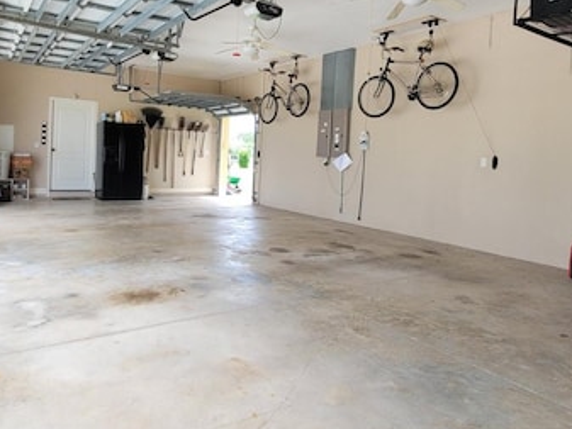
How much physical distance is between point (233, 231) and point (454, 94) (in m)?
3.67

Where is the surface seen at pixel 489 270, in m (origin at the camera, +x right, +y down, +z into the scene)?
(2.19, 0.58, 5.20)

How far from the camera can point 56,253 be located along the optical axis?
473cm

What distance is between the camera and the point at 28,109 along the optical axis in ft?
30.2

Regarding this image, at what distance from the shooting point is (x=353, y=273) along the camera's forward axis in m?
4.68

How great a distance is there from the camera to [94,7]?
5.07 m

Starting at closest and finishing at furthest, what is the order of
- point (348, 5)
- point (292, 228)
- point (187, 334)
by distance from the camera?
1. point (187, 334)
2. point (348, 5)
3. point (292, 228)

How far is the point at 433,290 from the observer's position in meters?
4.23

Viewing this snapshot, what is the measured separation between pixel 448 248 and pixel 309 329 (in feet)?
12.5

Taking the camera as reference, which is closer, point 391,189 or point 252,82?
point 391,189

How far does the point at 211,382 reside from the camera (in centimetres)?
233

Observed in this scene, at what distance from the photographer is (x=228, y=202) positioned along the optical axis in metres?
10.3

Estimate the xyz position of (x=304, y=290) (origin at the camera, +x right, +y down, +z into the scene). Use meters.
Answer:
(0.14, 0.63, 3.98)

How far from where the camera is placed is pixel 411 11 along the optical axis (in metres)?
5.74

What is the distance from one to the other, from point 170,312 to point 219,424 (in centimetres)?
137

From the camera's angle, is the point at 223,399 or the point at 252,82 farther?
the point at 252,82

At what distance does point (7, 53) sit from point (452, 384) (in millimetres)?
9203

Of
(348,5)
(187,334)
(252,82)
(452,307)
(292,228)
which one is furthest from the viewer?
(252,82)

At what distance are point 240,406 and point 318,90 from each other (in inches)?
290

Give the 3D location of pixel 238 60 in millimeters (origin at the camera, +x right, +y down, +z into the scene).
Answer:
(-991, -3160, 8953)

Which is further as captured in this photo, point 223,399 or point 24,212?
point 24,212

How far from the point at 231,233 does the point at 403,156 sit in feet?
9.62

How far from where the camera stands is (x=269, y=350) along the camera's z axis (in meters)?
2.75
